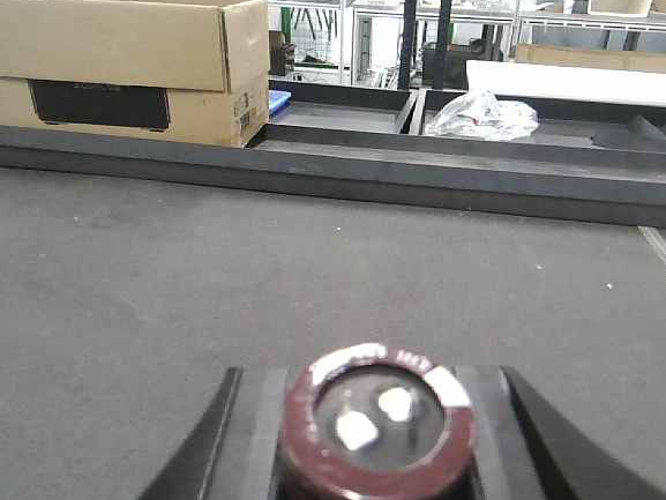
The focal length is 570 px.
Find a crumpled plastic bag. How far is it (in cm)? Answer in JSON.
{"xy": [478, 114], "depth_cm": 162.0}
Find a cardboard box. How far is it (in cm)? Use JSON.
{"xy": [127, 47], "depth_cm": 94.7}
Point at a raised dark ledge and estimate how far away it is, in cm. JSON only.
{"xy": [346, 169], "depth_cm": 97.3}
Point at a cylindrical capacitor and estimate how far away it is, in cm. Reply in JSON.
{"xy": [378, 425], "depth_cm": 8.7}
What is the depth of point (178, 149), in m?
1.001
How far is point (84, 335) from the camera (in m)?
0.643
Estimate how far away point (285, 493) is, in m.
0.082
